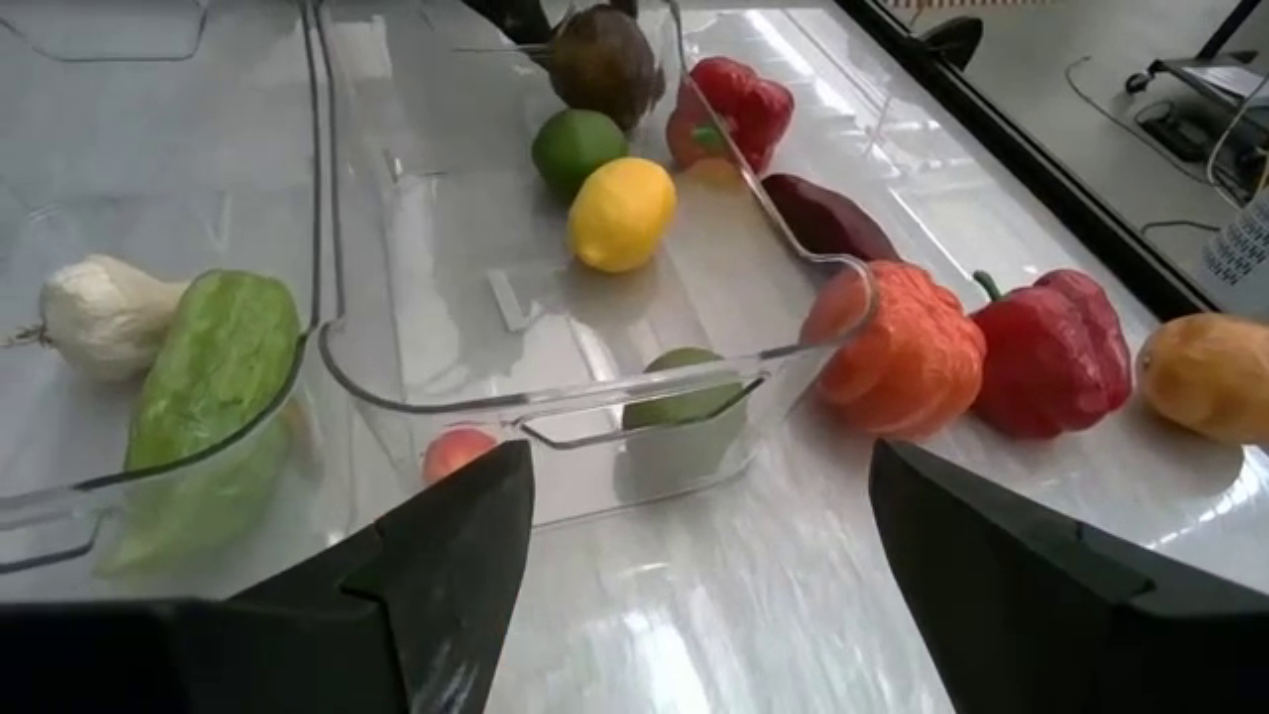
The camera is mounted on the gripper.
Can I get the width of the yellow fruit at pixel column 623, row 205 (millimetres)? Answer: 47 mm
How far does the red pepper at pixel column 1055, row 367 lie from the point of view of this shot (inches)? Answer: 11.3 in
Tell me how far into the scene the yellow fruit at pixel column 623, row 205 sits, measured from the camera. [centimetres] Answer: 31.8 cm
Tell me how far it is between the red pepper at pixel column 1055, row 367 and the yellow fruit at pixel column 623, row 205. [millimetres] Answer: 211 mm
